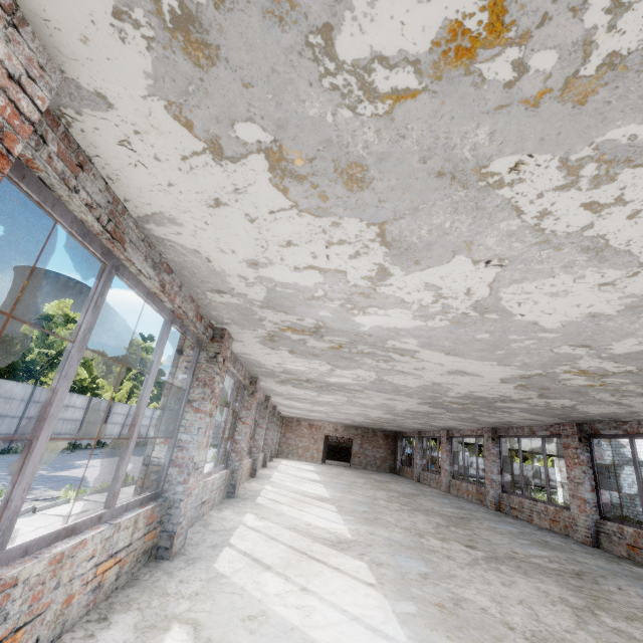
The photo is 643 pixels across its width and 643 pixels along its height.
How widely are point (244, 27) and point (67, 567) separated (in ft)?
12.1

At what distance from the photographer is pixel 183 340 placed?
5.13 meters

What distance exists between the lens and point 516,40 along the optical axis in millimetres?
1219

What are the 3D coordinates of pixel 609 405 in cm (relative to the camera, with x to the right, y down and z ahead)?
(614, 179, 686)

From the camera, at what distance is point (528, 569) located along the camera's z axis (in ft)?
19.4

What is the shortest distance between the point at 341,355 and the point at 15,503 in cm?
452

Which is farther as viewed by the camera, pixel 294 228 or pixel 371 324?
pixel 371 324

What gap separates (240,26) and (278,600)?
4.83 meters

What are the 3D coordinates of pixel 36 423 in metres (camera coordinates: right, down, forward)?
(-1.94, 0.69, 2.19)

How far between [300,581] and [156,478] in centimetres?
235

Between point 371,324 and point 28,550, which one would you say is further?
point 371,324

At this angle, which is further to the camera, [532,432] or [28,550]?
[532,432]

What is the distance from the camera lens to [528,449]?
2908 centimetres

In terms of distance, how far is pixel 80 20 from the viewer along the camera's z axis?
1.35 metres

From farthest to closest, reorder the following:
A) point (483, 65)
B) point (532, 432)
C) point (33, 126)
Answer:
1. point (532, 432)
2. point (33, 126)
3. point (483, 65)

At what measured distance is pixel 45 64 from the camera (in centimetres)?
148

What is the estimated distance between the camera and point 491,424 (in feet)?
42.4

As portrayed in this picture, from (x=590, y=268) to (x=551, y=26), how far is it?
193 centimetres

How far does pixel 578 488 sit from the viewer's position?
9258 mm

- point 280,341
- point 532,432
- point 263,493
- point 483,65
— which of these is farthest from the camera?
point 532,432

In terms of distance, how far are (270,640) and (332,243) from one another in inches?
138

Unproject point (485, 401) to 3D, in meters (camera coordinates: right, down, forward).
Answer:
(4.26, 2.07, 8.33)

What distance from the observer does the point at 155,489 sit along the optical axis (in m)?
4.29
